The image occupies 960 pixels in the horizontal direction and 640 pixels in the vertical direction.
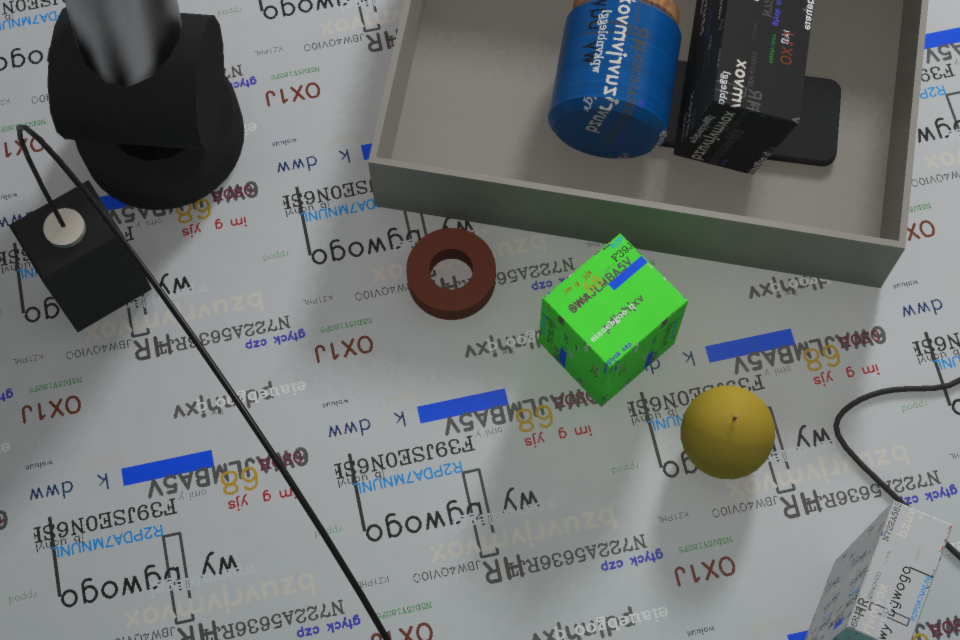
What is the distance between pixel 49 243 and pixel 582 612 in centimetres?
44.1

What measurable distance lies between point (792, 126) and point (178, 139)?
431 millimetres

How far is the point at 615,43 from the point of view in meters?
1.155

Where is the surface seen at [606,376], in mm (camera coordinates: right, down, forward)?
(86, 38, 1093)

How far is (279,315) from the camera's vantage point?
3.875ft

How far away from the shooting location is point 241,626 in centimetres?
110.2

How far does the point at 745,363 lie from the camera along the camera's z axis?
1167 millimetres

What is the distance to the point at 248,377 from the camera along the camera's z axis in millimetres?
1165

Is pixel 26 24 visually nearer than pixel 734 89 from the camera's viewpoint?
No

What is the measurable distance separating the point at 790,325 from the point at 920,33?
0.765 feet

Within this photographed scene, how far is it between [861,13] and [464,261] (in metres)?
0.375

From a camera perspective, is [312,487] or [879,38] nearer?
[312,487]

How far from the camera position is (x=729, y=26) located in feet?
3.754

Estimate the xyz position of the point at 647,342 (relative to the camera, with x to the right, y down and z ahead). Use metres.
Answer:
(0.114, 0.015, 1.098)

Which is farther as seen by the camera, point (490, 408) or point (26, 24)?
point (26, 24)

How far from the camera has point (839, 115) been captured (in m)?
1.226

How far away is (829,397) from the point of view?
115.8cm
